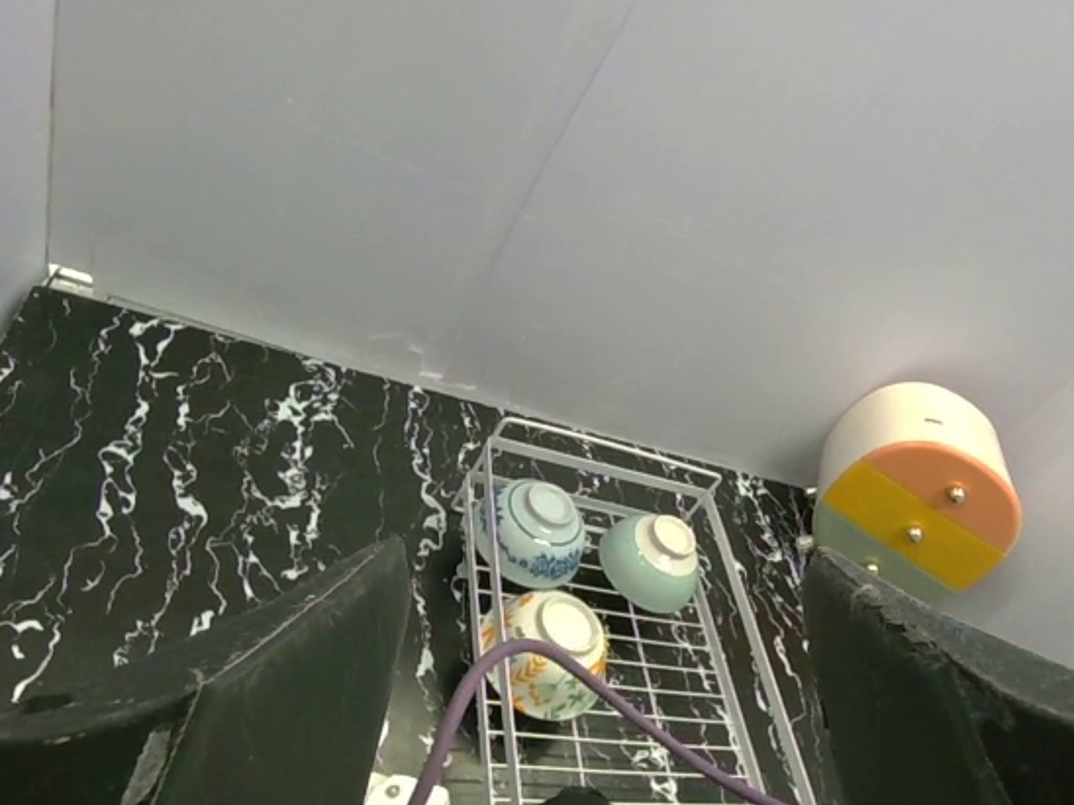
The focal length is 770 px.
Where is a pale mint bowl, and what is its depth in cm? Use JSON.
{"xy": [647, 553], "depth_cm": 75.7}
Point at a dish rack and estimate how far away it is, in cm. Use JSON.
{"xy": [669, 662], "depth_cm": 79.7}
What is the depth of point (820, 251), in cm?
87.4
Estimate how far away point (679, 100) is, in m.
0.73
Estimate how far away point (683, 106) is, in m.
0.74
